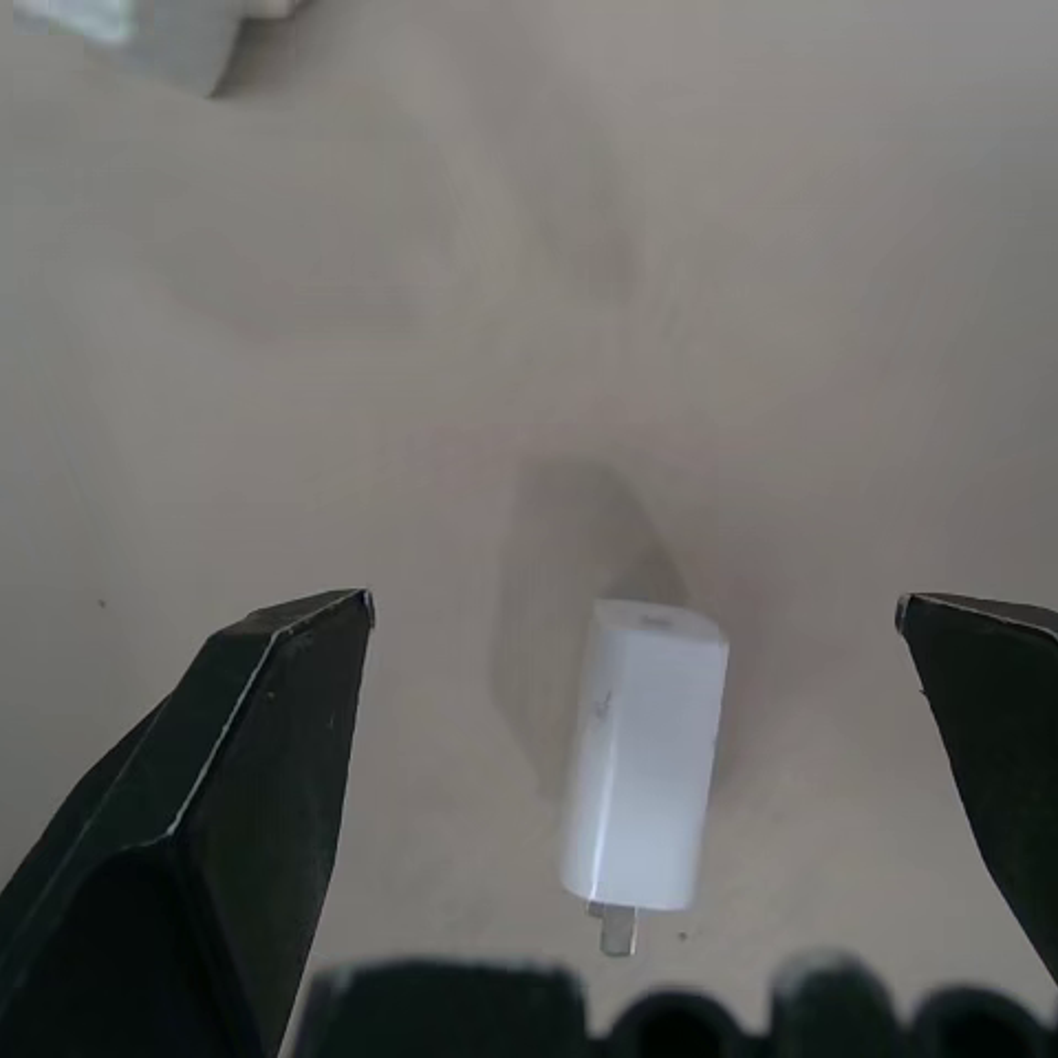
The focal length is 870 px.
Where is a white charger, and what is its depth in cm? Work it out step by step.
Pixel: (657, 660)
Edge pixels: (571, 771), (709, 790)
Size in the image = √((709 − 571)² + (790 − 771)²) = 139 px
Physical size ≈ 2.3 cm
Depth = focal length × physical size / size in the image = 870 × 2.3 / 139 = 14.4 cm
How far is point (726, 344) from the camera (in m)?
0.17
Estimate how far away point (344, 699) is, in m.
0.10
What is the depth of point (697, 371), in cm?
17.1
